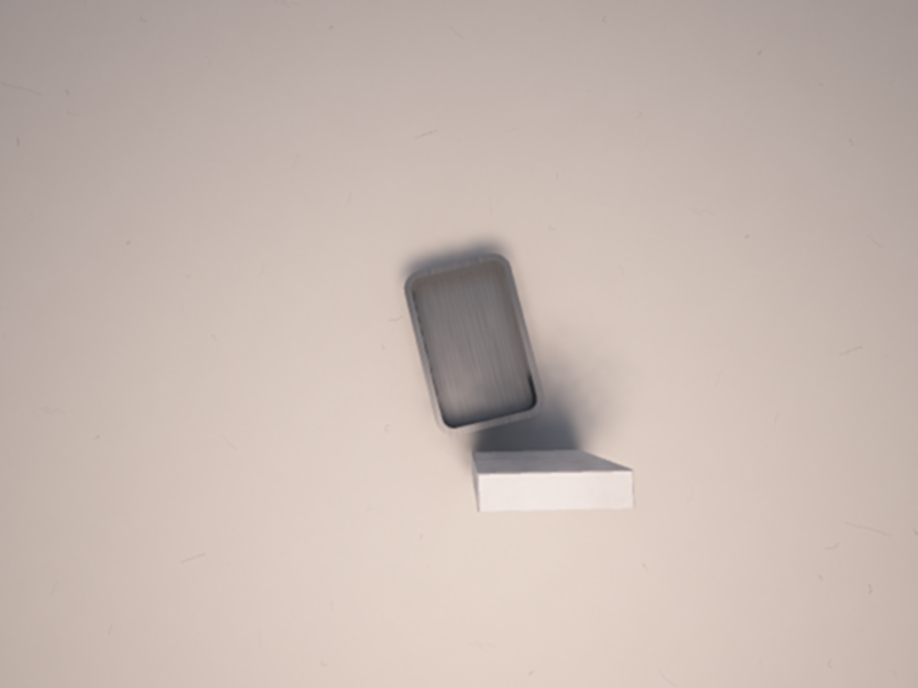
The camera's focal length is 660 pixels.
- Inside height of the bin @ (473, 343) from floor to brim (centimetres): 2.7 centimeters
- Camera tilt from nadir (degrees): 5 deg
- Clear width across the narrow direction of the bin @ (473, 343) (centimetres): 5.9 centimeters
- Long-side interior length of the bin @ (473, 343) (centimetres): 9.4 centimeters
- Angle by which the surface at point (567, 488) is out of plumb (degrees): 90 deg
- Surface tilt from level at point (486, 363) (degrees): 0 deg
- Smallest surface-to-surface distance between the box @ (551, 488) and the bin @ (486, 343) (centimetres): 1.4 centimeters
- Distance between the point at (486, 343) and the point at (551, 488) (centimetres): 15.0 centimeters
